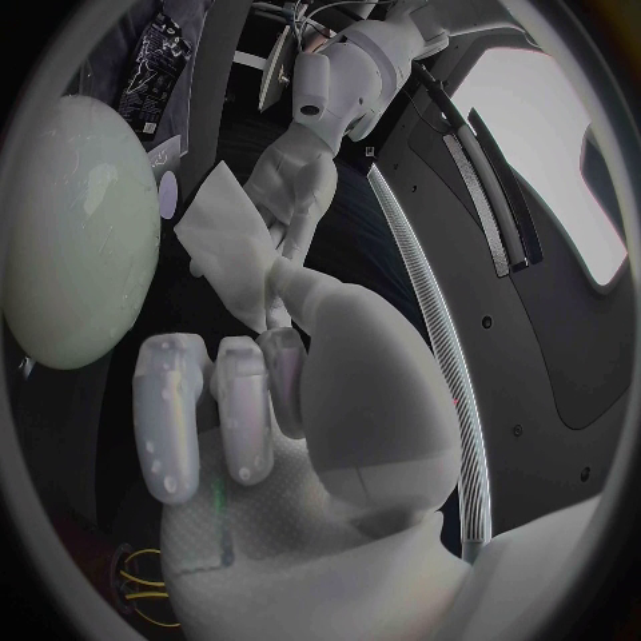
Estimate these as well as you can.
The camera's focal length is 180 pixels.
> How much distance lies between the surface at [453, 351] and the surface at [270, 120], point to point in mm?
Estimated: 3135 mm.
> what is distance of the surface at [323, 257] to the camera
[mm]
Around 1139 mm.
> Distance of the surface at [381, 135] relative to the surface at [453, 176] in mm?
About 1540 mm.
> Say how far the surface at [469, 255] is from the surface at [210, 143]. [mm]
They're about 1716 mm apart.
> i need the depth for the surface at [381, 135]
[mm]
2128 mm.
> 300 mm — is the surface at [210, 143] closer than that to the camera? Write 1 for yes and 0 for no.
0
